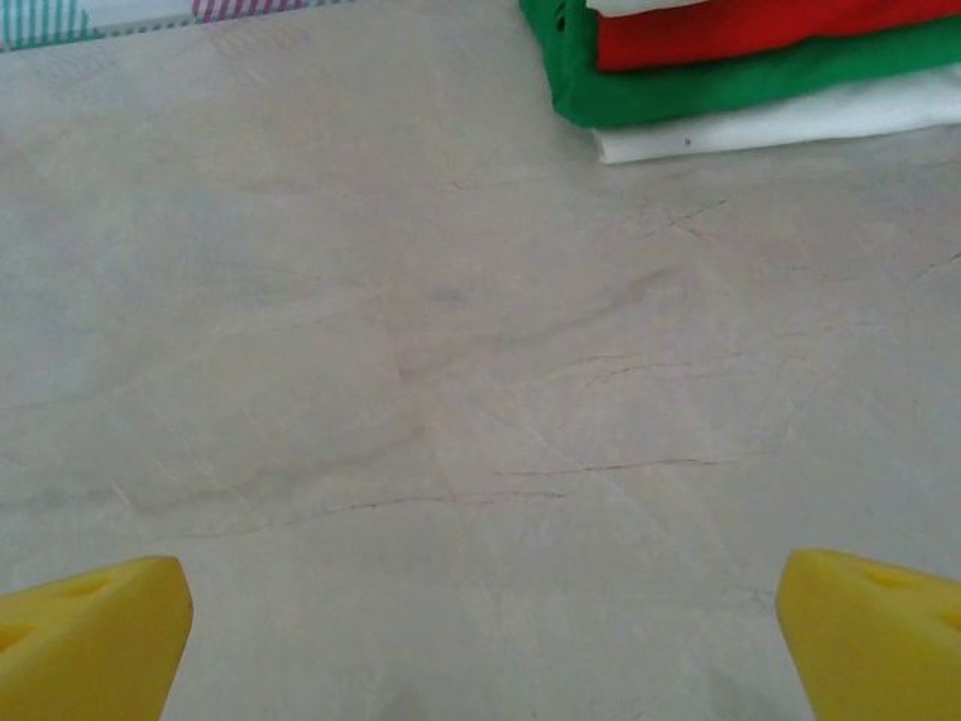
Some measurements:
vertical distance from gripper axis to the green tee @ column 721, row 81 (gripper frame)? Answer: 7.0 centimeters up.
Determine the lateral and vertical displacement of the end effector required to align it with the red tee @ column 753, row 29 in the gripper's frame. Answer: 8.8 centimeters to the right, 8.6 centimeters up.
The green tee @ column 721, row 81 left of the gripper? Write 1 for yes and 0 for no. Answer: 0
What is the remaining forward travel for the fingers to reach the green tee @ column 721, row 81? Answer: 15.6 centimeters.
